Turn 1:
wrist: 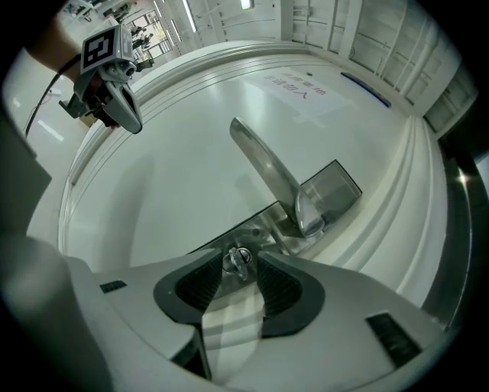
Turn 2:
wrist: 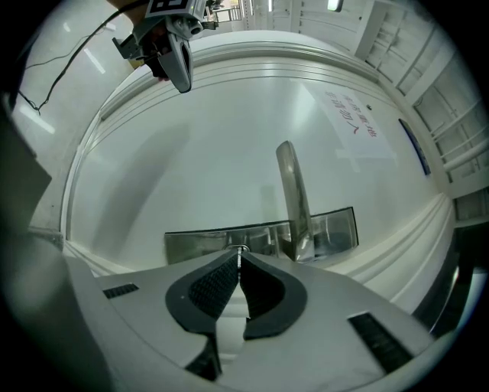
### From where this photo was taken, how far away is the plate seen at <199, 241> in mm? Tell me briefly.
Roughly 162mm.

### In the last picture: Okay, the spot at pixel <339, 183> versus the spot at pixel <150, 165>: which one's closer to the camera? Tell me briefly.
Should be the spot at pixel <339, 183>.

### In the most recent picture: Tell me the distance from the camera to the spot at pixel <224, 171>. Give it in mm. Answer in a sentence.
Its depth is about 196mm.

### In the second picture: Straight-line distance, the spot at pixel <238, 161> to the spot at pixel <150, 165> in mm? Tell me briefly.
203mm or so.

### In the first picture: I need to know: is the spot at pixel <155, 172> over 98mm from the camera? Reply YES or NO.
YES

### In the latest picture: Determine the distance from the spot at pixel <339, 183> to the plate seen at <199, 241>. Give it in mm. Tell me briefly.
Somewhere around 256mm.

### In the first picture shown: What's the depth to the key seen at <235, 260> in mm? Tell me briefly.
Depth: 124mm.

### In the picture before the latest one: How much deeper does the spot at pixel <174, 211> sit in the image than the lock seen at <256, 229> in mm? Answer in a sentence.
That's about 30mm.

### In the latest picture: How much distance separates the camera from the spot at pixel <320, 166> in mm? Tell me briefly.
Somewhere near 184mm.

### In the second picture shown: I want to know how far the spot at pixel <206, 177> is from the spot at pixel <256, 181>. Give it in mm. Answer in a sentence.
My estimate is 86mm.

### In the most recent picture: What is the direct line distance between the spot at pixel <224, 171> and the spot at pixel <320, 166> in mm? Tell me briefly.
173mm

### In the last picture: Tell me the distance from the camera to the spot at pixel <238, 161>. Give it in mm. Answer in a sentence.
I'd estimate 199mm.

